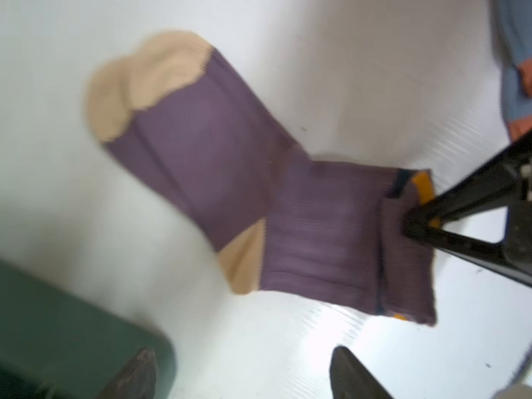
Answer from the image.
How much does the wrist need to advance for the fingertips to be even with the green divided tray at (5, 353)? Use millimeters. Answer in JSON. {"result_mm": 17}
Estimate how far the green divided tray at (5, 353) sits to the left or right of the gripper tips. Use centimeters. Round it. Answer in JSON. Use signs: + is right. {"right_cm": -11}
